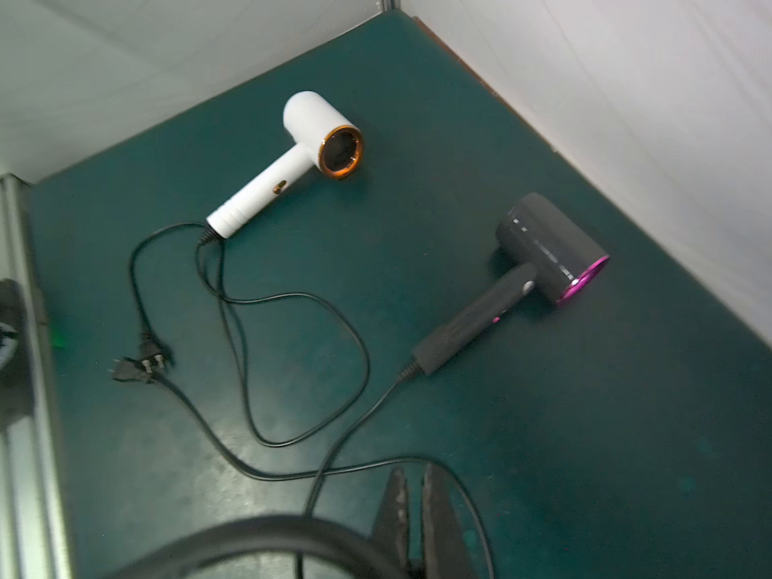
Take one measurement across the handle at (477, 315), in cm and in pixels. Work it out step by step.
Real span ≈ 16.9 cm
Opposite edges: (417, 364), (535, 270)
Span in pixels = sqrt((535 - 417)^2 + (364 - 270)^2) = 151 px
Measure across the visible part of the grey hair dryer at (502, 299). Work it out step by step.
Real span ≈ 20.5 cm
Opposite edges: (447, 361), (572, 221)
Span in pixels = sqrt((572 - 447)^2 + (361 - 221)^2) = 188 px
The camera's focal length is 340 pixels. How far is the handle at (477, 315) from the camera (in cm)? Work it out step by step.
Depth = focal length * real span / span in pixels = 340 * 16.9 / 151 = 38.1 cm
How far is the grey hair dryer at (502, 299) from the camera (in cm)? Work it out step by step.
Depth = focal length * real span / span in pixels = 340 * 20.5 / 188 = 37.1 cm
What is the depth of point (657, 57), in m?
0.371
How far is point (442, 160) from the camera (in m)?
0.535
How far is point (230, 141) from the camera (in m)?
0.579
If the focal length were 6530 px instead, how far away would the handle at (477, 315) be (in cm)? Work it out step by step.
Depth = focal length * real span / span in pixels = 6530 * 16.9 / 151 = 730.8 cm
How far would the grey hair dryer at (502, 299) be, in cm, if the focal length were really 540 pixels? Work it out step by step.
Depth = focal length * real span / span in pixels = 540 * 20.5 / 188 = 58.9 cm
